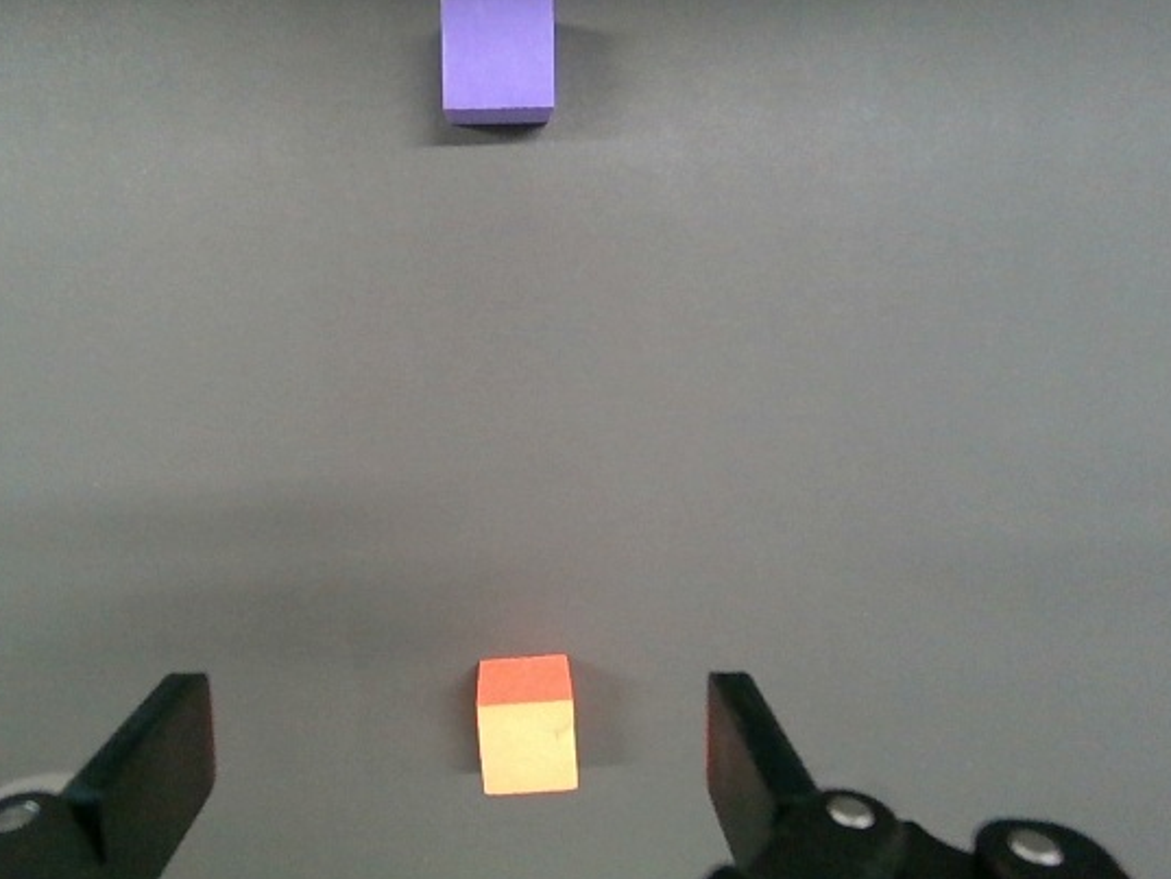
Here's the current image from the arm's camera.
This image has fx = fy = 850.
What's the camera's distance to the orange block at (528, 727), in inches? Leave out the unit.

21

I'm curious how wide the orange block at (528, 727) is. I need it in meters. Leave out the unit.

0.06

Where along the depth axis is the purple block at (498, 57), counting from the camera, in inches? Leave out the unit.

18

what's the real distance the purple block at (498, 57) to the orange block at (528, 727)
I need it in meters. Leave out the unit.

0.40

